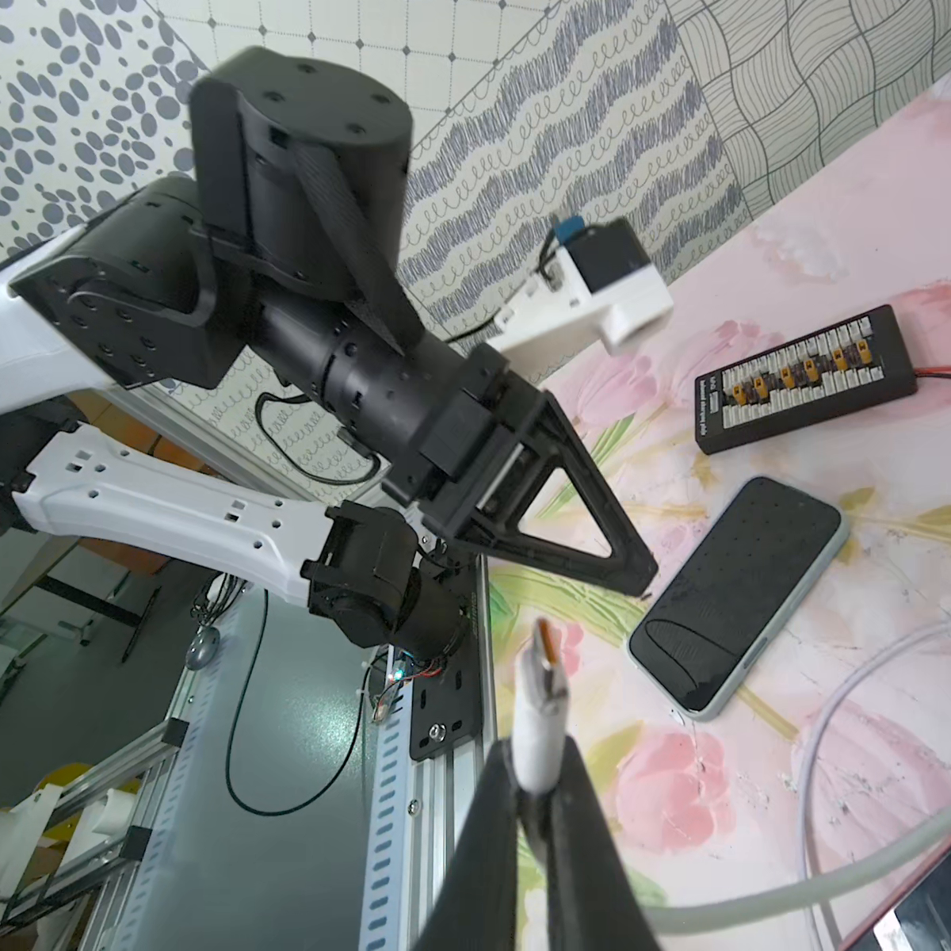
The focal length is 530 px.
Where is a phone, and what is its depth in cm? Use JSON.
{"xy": [769, 546], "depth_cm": 33.8}
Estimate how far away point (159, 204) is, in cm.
23.0
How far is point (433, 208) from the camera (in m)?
0.563
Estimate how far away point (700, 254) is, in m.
0.631
